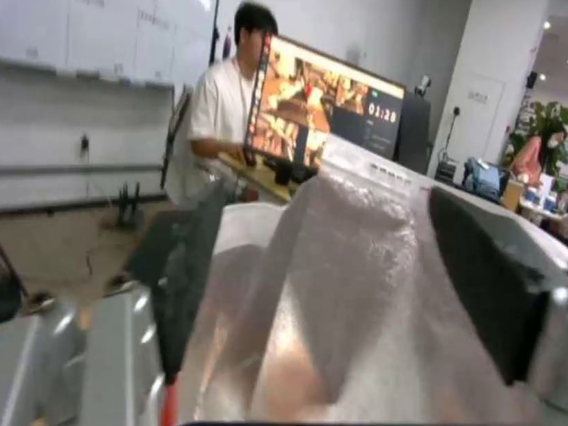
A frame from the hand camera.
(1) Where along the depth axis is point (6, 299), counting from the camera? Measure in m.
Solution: ~1.57 metres
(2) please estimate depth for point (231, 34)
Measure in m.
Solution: ~3.14 metres
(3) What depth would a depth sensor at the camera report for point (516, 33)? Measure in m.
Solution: ~4.21 metres
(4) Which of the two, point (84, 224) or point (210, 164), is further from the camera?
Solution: point (84, 224)
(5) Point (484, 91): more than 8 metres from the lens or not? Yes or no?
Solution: no
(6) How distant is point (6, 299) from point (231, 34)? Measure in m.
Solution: ~2.34 metres
